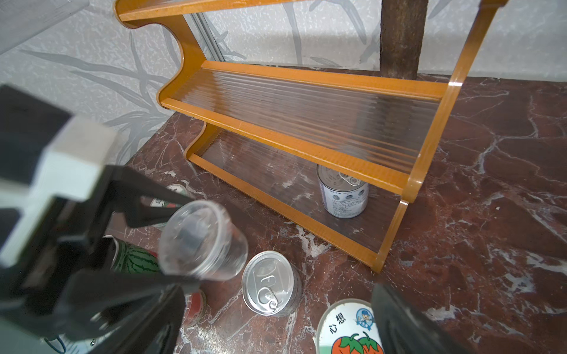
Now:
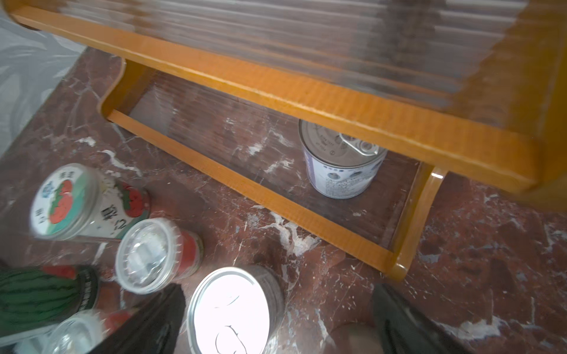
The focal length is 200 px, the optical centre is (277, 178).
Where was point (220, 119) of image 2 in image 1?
[264, 163]
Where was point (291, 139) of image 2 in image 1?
[312, 179]
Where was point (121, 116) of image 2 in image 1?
[197, 157]
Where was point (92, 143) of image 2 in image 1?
[173, 175]
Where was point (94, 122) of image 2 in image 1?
[176, 161]
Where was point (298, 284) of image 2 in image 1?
[313, 276]
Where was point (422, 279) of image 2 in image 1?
[401, 277]
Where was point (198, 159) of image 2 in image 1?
[249, 188]
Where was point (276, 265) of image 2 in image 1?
[298, 263]
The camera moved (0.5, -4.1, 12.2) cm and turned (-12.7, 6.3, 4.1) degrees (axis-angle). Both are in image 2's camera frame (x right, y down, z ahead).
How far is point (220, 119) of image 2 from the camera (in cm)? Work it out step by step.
Same point in image 1: (264, 163)
Lens distortion: small
Corrected for the turn = (264, 163) rotated by (12.7, -6.3, -4.1) degrees = (238, 118)
Parallax in x = 238 - 220 = 18 px
Pixels from centre = 238 - 277 = -39 px
Depth = (focal length * move right - pixels from centre * move ahead) / parallax = (200 * 0.5 - (-39) * 12.2) / 18 = (100 - (-475.8)) / 18 = 575.8 / 18 = 32.0 cm
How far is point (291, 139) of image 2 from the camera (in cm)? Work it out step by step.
Same point in image 1: (312, 179)
Lens distortion: small
Corrected for the turn = (312, 179) rotated by (12.7, -6.3, -4.1) degrees = (289, 132)
Parallax in y = 132 - 139 = -7 px, too small to triangulate
Depth ~ 27.7 cm
